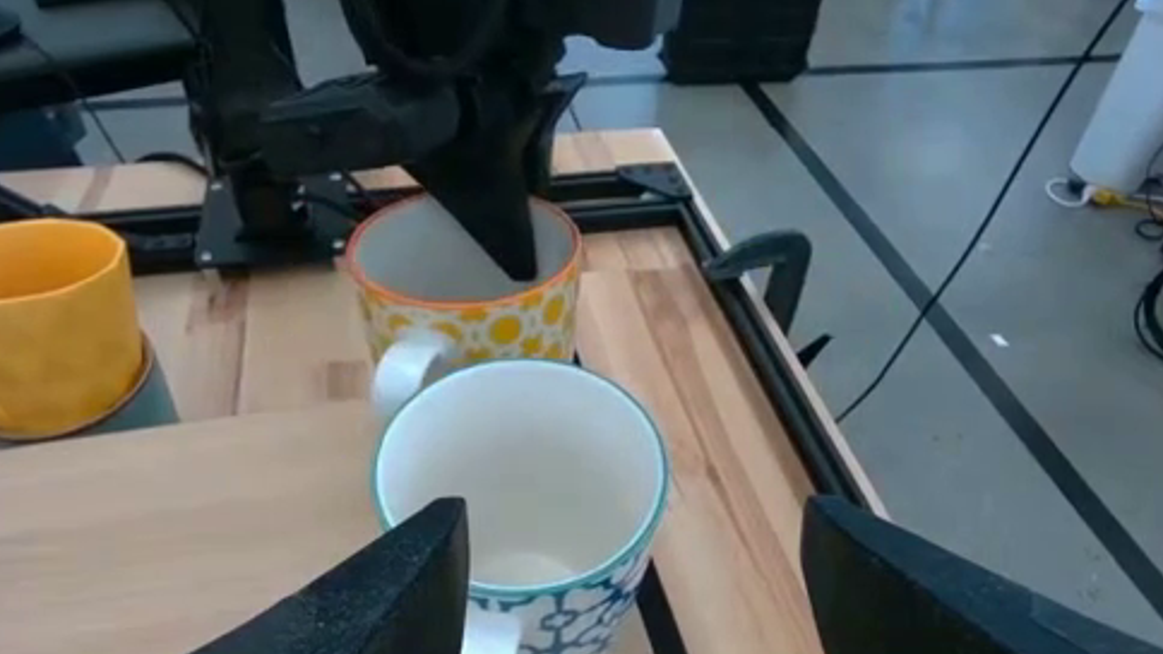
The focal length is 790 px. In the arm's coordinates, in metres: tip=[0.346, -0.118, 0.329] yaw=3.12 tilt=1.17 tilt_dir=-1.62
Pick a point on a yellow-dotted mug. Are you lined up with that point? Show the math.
Yellow-dotted mug: pixel (467, 308)
Where the gripper would land, going straight down: below the image
Offset right in the image ≈ -0.042 m
Offset up in the image ≈ 0.143 m
Image right, in the arm's axes = (cos(yaw), sin(yaw)) = (cos(3.12), sin(3.12)) = (-1.000, 0.022)
Image up, in the arm's axes = (-sin(yaw), cos(yaw)) = (-0.022, -1.000)
Move = offset right * image right + offset up * image up = -0.042 * (-1.000, 0.022) + 0.143 * (-0.022, -1.000) = (0.039, -0.144) m
New position = tip + move = (0.346, -0.118) + (0.039, -0.144) = (0.385, -0.262) m
Distance to move = sqrt(0.039^2 + (-0.144)^2) = 0.149 m
Lined up (within 0.02 m)? 0.149 >= 0.02, so no
